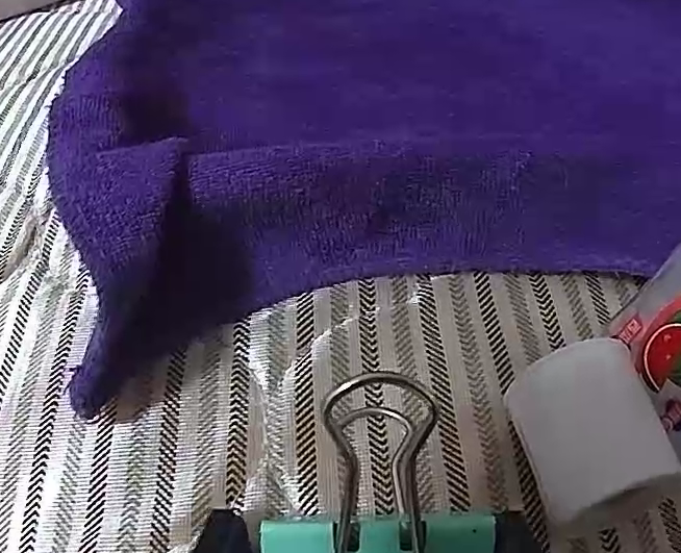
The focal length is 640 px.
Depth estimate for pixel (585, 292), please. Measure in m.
Roughly 0.165 m from the viewpoint.
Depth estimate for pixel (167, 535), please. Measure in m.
Roughly 0.121 m from the viewpoint.
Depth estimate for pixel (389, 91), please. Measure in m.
Roughly 0.227 m from the viewpoint.
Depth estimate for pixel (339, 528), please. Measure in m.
Roughly 0.108 m from the viewpoint.
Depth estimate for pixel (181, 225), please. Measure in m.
Roughly 0.142 m from the viewpoint.
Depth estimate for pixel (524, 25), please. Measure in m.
Roughly 0.271 m from the viewpoint.
